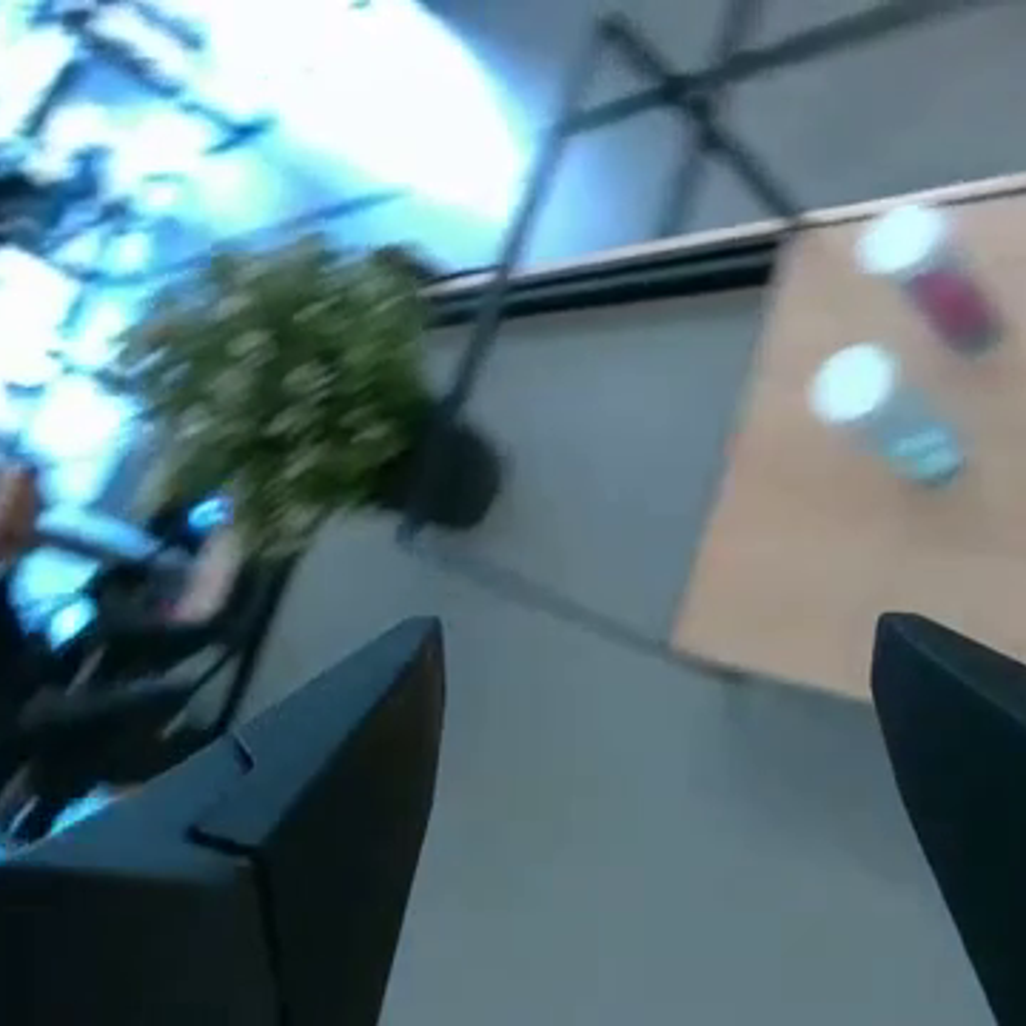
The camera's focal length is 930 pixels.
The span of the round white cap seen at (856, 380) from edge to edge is 28 millimeters.
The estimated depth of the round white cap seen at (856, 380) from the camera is 287 millimeters.
